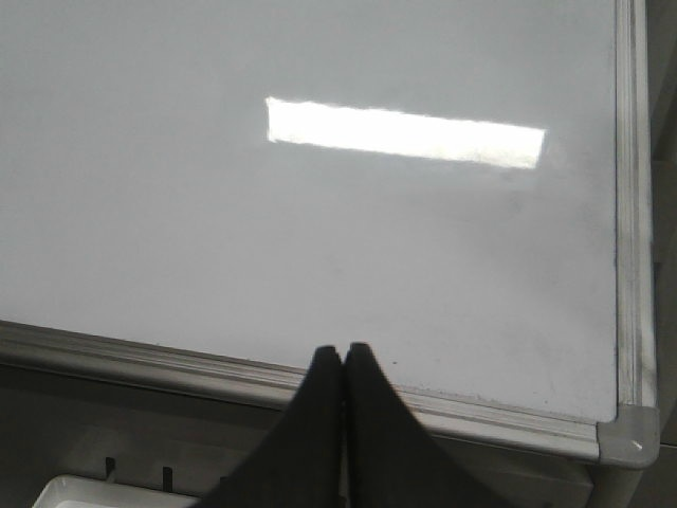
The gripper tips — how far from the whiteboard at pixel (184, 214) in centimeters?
21.2
